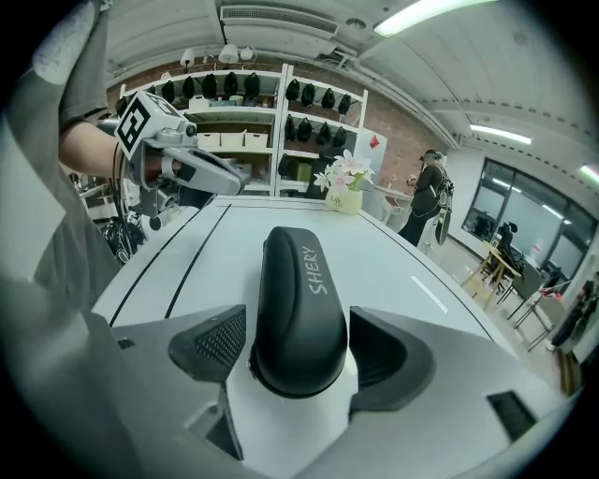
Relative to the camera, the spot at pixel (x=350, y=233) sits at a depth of 0.33 meters.
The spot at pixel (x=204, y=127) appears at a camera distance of 1.44 meters.
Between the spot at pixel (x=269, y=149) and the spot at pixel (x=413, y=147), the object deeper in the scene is the spot at pixel (x=413, y=147).
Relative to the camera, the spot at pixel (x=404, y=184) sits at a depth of 2.83 meters.
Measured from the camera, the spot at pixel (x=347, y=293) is 0.17 meters away.
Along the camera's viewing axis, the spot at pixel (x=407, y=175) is 2.74 meters out.
